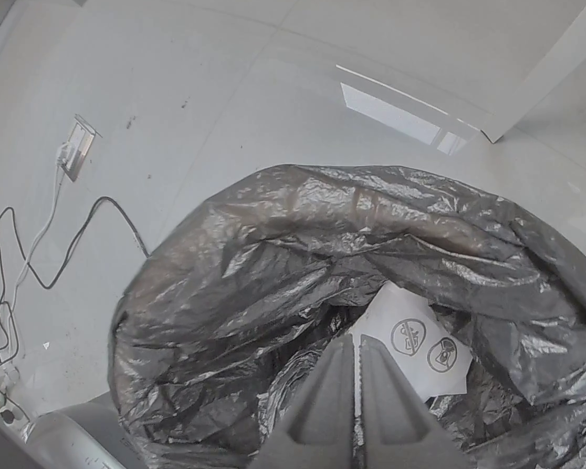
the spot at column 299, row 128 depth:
0.360 metres
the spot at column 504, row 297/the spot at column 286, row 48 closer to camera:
the spot at column 504, row 297
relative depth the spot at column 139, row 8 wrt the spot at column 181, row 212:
0.068 metres
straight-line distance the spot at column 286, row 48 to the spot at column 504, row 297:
0.437 metres
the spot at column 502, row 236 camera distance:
0.069 metres
